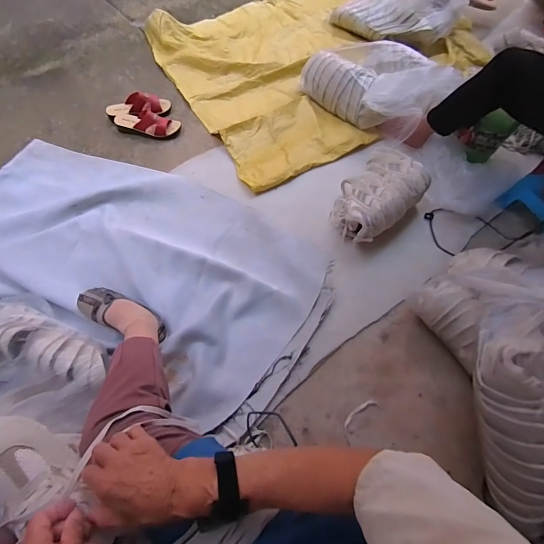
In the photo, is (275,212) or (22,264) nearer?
(22,264)

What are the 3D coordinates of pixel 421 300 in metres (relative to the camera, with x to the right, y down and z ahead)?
(0.390, 0.073, 0.957)

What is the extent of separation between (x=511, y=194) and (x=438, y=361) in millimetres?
646

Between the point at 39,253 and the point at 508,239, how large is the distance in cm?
143.7

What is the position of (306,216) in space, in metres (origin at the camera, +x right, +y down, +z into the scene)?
(0.108, -0.180, 1.128)

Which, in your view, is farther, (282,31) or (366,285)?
(282,31)

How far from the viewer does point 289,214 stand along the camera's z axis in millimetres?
1125

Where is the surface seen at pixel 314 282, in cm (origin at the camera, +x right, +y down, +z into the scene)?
(11.7, 2.6, 101.2)

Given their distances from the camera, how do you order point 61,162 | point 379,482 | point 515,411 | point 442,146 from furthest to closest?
point 442,146 → point 61,162 → point 515,411 → point 379,482

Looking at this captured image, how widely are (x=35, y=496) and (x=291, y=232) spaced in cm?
82.6

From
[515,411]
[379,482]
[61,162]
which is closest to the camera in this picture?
[379,482]

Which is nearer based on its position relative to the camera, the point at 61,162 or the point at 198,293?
the point at 198,293

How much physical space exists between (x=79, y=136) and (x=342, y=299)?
107.9 cm

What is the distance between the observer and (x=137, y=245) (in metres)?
1.006

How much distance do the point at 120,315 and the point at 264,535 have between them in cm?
58.6

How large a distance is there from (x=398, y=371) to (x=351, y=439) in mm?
224

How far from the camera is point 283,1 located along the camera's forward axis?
178.4 centimetres

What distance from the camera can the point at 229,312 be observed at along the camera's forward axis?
937 millimetres

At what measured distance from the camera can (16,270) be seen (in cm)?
91.1

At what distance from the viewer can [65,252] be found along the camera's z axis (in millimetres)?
957

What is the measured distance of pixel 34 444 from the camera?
0.453m

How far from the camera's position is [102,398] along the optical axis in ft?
1.761

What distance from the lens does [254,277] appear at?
979 millimetres
